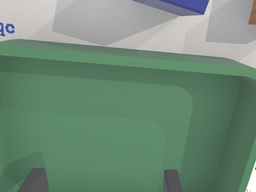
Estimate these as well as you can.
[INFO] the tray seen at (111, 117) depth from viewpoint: 22.9 centimetres
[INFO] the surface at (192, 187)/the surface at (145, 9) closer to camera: the surface at (145, 9)
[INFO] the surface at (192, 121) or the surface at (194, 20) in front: the surface at (194, 20)
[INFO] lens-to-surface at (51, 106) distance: 22.4 centimetres
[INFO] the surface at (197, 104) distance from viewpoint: 22.5 centimetres
